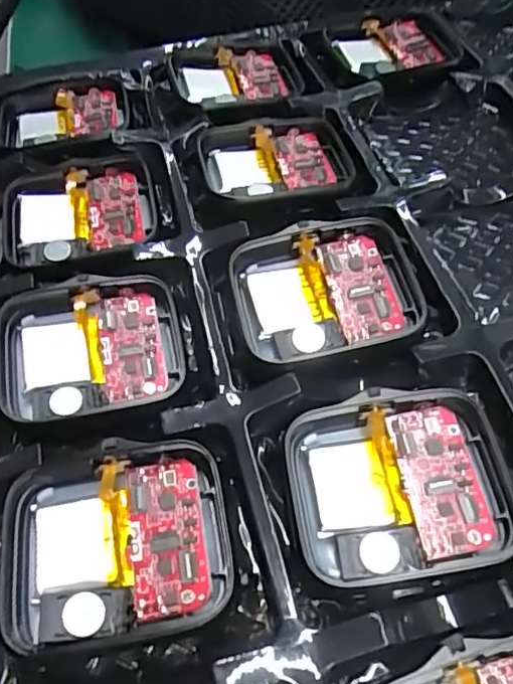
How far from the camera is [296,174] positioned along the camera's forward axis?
0.174 meters

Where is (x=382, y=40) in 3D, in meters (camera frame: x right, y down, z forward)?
(0.046, -0.110, 0.218)

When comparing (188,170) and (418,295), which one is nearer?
(418,295)

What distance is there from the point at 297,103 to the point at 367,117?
0.079 feet

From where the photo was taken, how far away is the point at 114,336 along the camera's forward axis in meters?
0.146

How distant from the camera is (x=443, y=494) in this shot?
0.390ft

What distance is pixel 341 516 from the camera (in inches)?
4.70

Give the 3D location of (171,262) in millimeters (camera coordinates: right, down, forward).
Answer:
(-22, -21, 155)

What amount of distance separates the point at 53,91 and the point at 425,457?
174mm

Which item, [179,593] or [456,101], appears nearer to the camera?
[179,593]

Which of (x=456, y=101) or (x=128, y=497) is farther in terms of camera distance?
(x=456, y=101)

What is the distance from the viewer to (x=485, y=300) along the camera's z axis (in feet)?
0.487

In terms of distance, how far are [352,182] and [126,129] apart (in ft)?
0.239

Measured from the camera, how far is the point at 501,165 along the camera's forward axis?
17.8cm

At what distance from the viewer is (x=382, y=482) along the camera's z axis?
12.2 cm

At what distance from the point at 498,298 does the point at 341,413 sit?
0.054 m

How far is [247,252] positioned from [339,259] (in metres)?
0.023

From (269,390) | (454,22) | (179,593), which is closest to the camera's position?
(179,593)

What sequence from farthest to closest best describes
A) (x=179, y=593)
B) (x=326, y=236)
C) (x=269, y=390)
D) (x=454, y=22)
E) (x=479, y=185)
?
(x=454, y=22)
(x=479, y=185)
(x=326, y=236)
(x=269, y=390)
(x=179, y=593)

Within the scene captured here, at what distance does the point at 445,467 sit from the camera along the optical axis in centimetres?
12.1

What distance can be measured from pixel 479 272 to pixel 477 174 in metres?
0.041

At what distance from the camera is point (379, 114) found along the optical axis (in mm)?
197

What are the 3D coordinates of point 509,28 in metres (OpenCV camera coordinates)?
(0.100, -0.123, 0.235)
